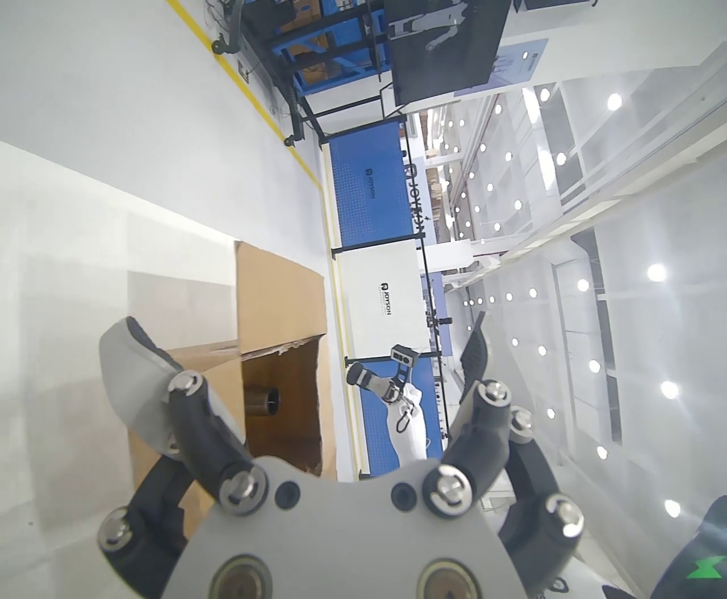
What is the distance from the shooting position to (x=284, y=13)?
1.660 m

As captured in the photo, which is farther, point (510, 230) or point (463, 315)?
point (463, 315)

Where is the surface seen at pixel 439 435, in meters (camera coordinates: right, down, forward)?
(1.033, 1.472, 3.021)

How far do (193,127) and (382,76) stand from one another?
1.949 m

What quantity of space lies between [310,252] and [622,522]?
5883 mm

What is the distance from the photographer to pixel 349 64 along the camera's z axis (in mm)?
2414

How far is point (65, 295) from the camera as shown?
25.9cm

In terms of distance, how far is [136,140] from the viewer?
3.392 feet

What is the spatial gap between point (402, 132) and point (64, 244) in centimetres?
370.4

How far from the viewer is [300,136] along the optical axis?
241.1cm

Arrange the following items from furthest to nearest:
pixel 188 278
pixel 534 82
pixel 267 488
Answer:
pixel 534 82, pixel 188 278, pixel 267 488

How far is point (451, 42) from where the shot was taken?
6.064 ft

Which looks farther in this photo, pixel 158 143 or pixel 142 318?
pixel 158 143

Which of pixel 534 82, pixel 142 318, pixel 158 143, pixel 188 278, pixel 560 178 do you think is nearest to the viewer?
pixel 142 318

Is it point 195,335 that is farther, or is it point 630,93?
point 630,93

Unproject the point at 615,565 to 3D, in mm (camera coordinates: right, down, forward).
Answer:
(3982, 3876, 3412)

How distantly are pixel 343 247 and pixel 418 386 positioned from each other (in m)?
1.860

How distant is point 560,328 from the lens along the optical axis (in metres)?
4.880

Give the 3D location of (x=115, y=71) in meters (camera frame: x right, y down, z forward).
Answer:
(-0.901, -0.906, 0.951)

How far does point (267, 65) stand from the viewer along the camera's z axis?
6.412 feet

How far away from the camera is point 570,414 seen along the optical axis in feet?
15.646

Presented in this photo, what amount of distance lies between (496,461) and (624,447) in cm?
594.4

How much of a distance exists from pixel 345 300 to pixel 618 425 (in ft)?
15.197
